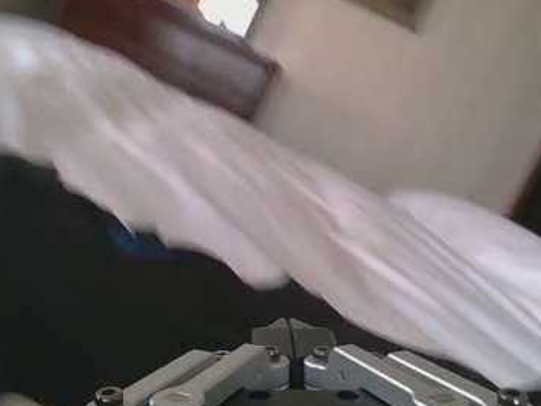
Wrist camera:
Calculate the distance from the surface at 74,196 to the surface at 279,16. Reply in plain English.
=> 3.26 m
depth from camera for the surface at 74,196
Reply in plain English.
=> The surface at 74,196 sits about 0.34 m away.
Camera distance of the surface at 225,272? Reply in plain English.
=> Close to 0.34 m.
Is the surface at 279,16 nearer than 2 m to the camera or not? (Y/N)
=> N
